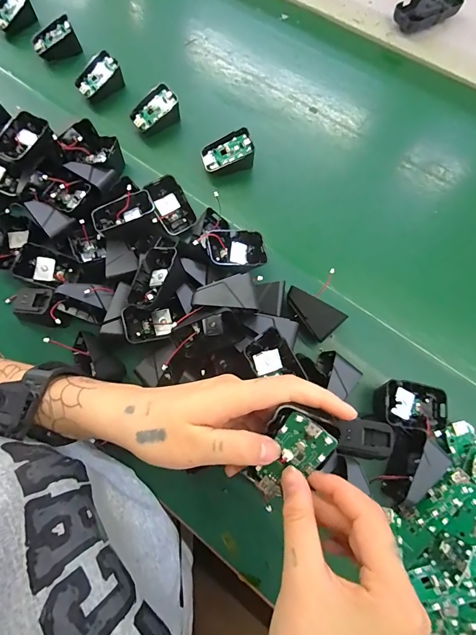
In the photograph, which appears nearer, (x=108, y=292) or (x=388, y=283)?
(x=108, y=292)

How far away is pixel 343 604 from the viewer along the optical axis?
0.188 m

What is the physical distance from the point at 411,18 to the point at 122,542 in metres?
0.773

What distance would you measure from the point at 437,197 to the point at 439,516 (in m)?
0.395

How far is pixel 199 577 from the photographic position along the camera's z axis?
482 millimetres

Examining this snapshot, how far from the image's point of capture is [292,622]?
0.193m

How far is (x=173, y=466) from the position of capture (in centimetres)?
23.8

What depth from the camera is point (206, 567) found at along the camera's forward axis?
485 millimetres

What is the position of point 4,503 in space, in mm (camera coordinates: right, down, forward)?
(-130, 103, 208)

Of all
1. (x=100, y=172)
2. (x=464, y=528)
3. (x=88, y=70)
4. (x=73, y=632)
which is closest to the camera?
(x=73, y=632)

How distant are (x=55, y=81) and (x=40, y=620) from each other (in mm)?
657

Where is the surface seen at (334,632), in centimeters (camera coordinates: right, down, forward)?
(4.6, 14.9, 18.3)

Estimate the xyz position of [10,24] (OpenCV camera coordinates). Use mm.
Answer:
(-375, -485, 564)

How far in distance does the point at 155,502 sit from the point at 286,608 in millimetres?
203

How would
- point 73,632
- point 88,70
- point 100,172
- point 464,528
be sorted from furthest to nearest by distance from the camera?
point 88,70 → point 100,172 → point 464,528 → point 73,632

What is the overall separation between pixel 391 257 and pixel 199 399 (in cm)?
40.1

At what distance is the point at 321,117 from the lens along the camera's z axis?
0.515 meters

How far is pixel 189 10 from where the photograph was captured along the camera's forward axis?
690 millimetres

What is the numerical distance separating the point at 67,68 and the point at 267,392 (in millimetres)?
603

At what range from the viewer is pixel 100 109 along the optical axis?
53.0 centimetres

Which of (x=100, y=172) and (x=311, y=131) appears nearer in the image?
(x=100, y=172)

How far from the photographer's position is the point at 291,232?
0.514 metres

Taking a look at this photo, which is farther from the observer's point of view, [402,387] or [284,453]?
[402,387]
